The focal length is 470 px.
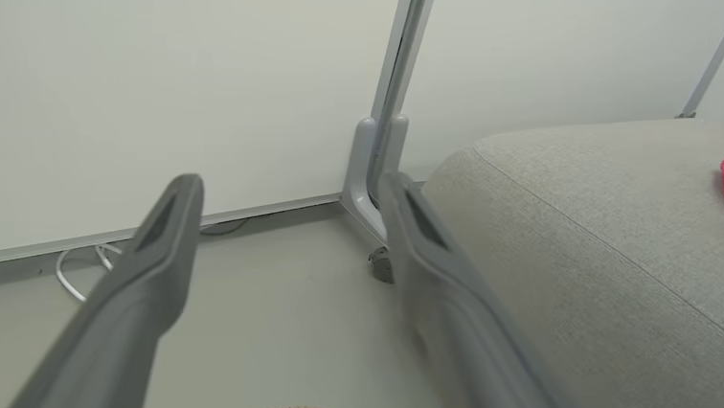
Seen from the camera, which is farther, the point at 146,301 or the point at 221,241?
the point at 221,241

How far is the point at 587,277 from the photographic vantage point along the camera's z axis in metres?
0.469

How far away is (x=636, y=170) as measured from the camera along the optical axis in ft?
1.845

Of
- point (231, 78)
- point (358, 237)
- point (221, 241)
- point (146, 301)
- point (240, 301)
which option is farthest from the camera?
point (358, 237)

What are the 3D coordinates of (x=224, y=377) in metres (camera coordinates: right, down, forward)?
(-0.186, 0.234, 0.638)

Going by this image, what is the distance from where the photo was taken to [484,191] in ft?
1.863

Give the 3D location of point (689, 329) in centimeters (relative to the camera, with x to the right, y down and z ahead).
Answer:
(25.9, 9.9, 41.0)

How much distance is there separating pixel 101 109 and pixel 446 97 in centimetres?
63.4

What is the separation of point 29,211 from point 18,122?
0.458 ft

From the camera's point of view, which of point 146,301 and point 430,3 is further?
point 430,3

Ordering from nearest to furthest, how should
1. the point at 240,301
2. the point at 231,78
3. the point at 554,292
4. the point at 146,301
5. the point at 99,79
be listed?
the point at 146,301
the point at 554,292
the point at 99,79
the point at 231,78
the point at 240,301

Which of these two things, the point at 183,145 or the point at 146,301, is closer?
the point at 146,301

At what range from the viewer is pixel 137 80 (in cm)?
58.6

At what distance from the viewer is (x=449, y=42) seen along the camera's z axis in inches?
33.82

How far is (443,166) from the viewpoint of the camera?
647 millimetres

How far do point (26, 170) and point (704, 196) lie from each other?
0.805m

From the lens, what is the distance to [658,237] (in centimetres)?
46.6

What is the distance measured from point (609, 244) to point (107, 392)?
0.486 metres

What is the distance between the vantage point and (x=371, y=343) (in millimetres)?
750

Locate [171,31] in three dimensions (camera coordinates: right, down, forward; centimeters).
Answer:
(-25.1, -22.8, 57.5)

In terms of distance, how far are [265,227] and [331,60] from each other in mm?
357

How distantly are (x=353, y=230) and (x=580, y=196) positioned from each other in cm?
52.2

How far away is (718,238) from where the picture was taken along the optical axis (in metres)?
0.468
